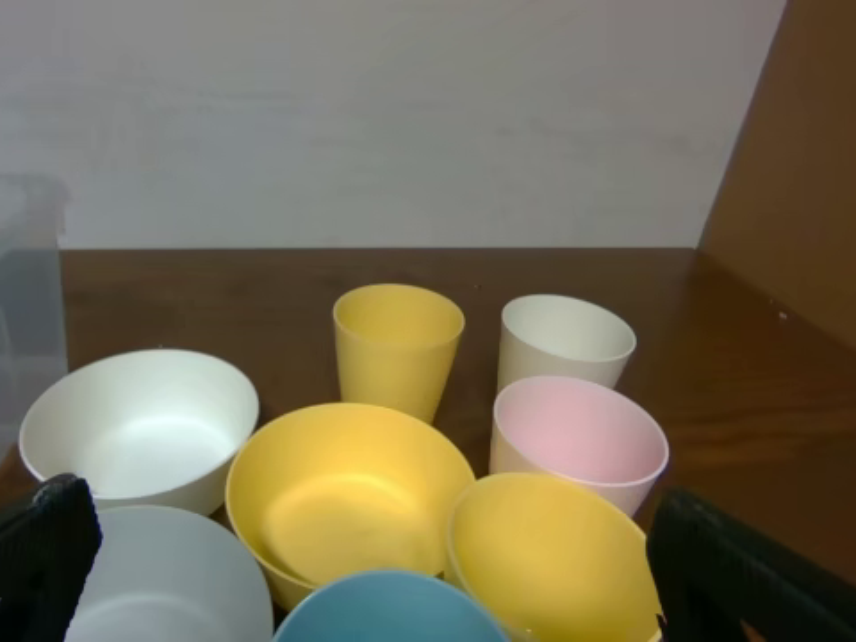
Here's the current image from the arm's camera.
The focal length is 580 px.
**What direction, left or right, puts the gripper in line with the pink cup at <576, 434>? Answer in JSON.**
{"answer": "right"}

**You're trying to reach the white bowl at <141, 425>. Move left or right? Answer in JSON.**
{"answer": "left"}

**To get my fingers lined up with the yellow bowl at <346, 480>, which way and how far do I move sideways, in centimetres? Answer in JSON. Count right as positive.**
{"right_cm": -1.1}

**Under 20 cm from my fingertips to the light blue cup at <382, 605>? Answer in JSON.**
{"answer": true}

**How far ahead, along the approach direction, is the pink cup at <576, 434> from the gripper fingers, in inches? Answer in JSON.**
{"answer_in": 7.2}

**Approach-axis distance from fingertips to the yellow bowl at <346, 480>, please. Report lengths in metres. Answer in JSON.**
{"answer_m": 0.192}

